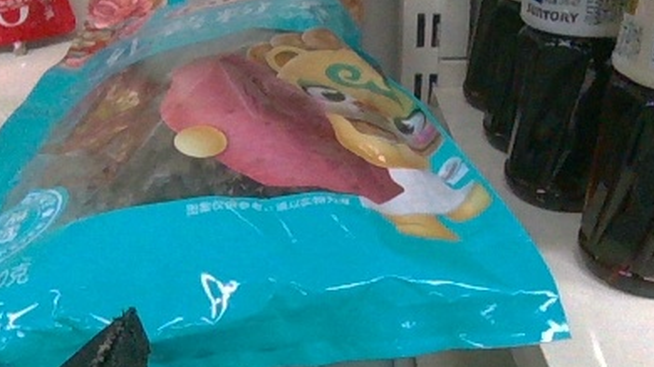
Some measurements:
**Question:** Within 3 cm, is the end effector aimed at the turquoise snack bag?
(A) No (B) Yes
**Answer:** (A)

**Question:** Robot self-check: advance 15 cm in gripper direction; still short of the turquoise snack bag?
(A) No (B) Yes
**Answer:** (A)

